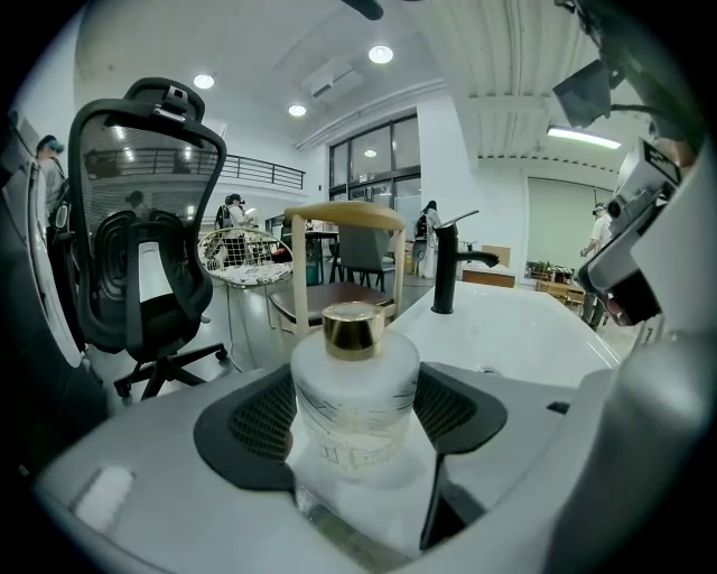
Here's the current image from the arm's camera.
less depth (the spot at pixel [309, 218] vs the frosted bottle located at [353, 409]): The frosted bottle located at [353, 409]
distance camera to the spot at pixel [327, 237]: 2.0m
